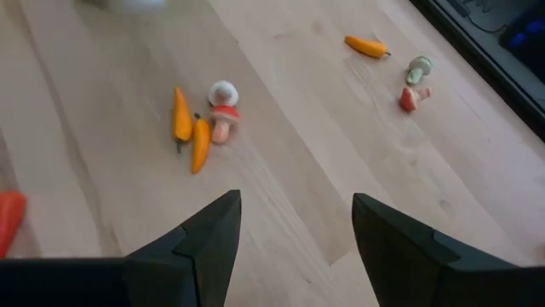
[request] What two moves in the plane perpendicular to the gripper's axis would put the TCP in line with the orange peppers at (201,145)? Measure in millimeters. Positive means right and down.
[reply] -77, 24
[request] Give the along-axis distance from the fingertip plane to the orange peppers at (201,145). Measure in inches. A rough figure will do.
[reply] 6
